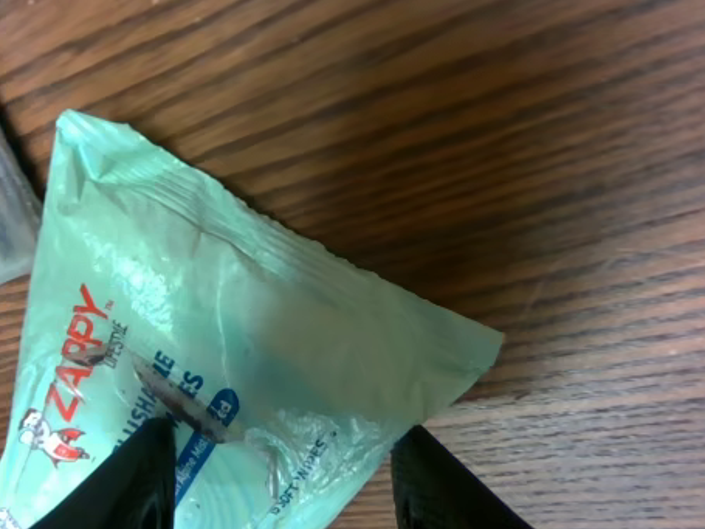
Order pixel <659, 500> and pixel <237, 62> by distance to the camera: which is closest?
Between pixel <237, 62> and pixel <659, 500>, the nearer to the camera turns out to be pixel <237, 62>.

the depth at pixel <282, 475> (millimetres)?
Seen from the camera, pixel <282, 475> lies at a depth of 88 mm.

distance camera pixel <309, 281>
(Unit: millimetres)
The depth at pixel <309, 281> is 87 mm.

